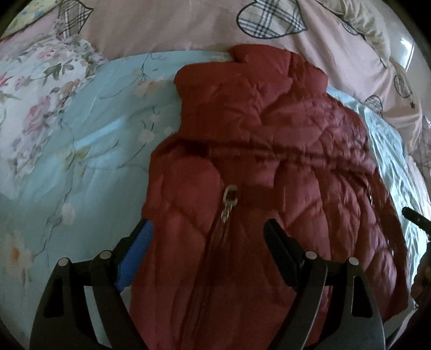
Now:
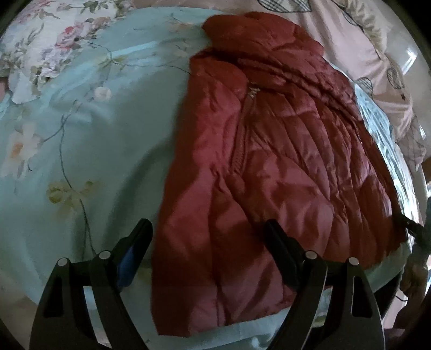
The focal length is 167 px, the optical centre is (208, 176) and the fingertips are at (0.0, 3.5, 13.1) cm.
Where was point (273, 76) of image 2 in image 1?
[259, 165]
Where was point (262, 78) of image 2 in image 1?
[243, 173]
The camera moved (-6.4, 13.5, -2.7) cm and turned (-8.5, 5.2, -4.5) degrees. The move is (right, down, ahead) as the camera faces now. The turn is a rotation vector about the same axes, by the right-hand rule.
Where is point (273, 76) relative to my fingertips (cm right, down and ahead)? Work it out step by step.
In image 1: (259, 165)
Lens distortion: too large to triangulate
Estimated depth ≈ 23.2 cm
Right of the camera ≈ 11.1 cm
Down from the camera ≈ -17.2 cm
Offset = (right, down, depth) − fingertips = (11.1, -17.2, 23.2) − (0.0, 3.5, 13.1) = (11.1, -20.7, 10.1) cm
Between the fingers? no
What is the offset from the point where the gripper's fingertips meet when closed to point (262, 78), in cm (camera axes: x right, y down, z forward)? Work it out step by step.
In image 1: (243, 173)
Lens distortion: too large to triangulate
Estimated depth ≈ 22.5 cm
Right of the camera ≈ 8.7 cm
Down from the camera ≈ -15.9 cm
Offset = (right, down, depth) − fingertips = (8.7, -15.9, 22.5) − (0.0, 3.5, 13.1) = (8.7, -19.4, 9.4) cm
Between the fingers? no
